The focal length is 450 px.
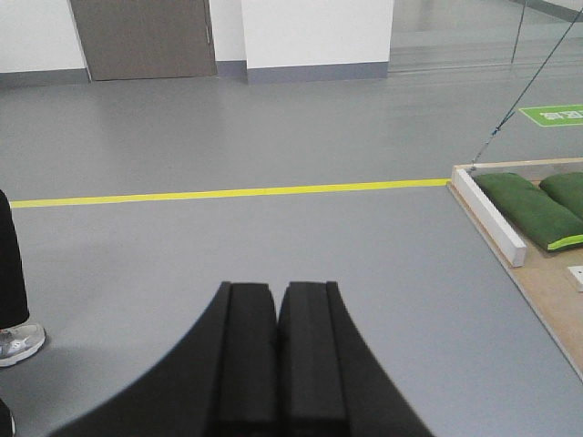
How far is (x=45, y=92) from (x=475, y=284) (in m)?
3.02

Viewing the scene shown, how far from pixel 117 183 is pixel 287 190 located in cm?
76.6

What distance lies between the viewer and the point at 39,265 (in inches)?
60.83

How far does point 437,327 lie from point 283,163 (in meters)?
1.07

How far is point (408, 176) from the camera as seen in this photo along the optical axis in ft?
6.29

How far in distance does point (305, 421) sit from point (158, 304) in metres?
1.35

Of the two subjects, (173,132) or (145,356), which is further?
(173,132)

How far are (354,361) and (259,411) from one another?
0.090ft

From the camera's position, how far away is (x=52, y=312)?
135.2 centimetres

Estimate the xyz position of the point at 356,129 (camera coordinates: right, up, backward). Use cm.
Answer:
(39.6, 35.9, -235.1)

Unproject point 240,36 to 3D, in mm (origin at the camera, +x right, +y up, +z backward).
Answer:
(-273, 1117, -3125)

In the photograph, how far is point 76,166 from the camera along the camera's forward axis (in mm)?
2175

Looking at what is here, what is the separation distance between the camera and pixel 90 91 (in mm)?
3120

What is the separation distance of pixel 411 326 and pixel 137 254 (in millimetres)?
928

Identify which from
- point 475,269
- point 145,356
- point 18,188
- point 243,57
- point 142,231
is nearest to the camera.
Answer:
point 145,356

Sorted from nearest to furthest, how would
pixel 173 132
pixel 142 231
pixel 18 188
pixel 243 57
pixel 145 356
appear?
pixel 145 356
pixel 142 231
pixel 18 188
pixel 173 132
pixel 243 57

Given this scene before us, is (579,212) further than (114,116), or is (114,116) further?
(114,116)

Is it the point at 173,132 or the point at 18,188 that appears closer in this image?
the point at 18,188

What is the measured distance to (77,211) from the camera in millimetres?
1817

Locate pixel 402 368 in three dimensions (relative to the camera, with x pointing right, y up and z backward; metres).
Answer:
(0.301, -0.420, -1.123)

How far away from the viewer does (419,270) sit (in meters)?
1.42

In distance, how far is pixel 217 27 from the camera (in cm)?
309.9

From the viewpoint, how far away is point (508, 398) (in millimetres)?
1040
